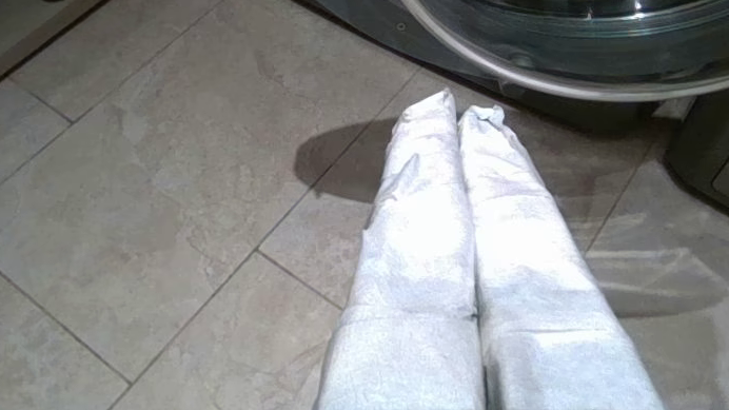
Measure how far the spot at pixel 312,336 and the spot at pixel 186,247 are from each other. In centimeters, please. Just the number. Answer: 20.3
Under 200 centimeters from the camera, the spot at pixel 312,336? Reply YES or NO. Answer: YES
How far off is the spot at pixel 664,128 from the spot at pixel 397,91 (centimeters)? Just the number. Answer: 38.3
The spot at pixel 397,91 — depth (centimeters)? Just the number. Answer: 100.4
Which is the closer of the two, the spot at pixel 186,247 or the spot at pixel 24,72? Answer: spot at pixel 186,247
